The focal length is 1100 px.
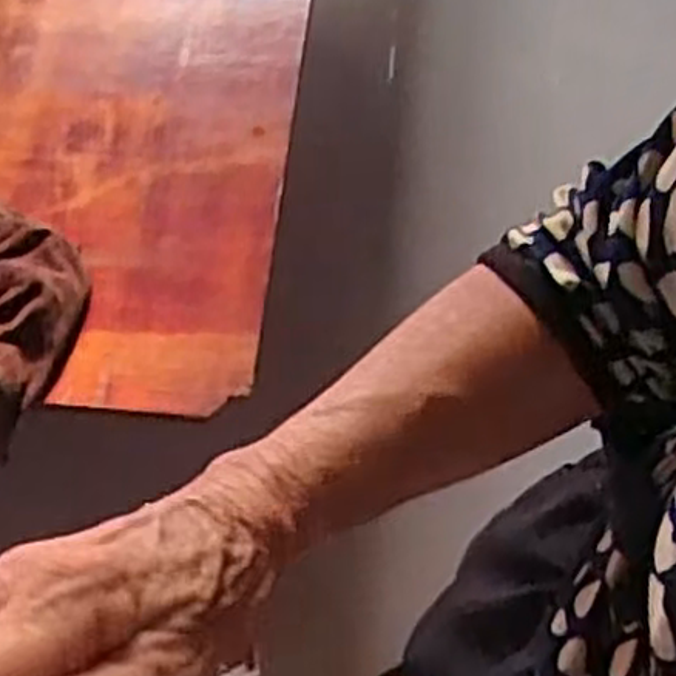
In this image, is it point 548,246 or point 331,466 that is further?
point 548,246

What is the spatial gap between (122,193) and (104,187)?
0.051 feet

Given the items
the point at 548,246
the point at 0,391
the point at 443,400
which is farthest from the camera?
the point at 0,391

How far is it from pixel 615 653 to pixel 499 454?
9.7cm

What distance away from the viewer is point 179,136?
3.021 ft

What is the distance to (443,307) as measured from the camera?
15.37 inches

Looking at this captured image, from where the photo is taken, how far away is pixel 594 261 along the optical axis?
379 millimetres

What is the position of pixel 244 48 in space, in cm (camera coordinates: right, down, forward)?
(-8.4, -25.9, 97.4)

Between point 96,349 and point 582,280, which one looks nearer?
point 582,280

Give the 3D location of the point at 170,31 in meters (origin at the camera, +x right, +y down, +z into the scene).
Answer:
(-0.151, -0.275, 0.979)

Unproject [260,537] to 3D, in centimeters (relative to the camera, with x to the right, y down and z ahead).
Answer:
(-2.2, 5.6, 31.3)

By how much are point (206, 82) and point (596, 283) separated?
0.642 meters

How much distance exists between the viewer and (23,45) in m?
0.993

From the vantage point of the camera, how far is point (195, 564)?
0.292 metres

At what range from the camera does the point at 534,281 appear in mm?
388

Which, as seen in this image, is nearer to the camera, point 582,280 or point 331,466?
point 331,466

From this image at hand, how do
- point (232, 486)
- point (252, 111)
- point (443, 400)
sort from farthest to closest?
point (252, 111) → point (443, 400) → point (232, 486)

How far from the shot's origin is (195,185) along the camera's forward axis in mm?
912

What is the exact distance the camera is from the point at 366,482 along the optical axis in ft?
1.144

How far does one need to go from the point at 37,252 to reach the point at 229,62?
0.249 metres

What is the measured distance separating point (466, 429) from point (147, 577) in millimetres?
128

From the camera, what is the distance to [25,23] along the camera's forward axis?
3.252 feet

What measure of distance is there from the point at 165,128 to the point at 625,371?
613 mm
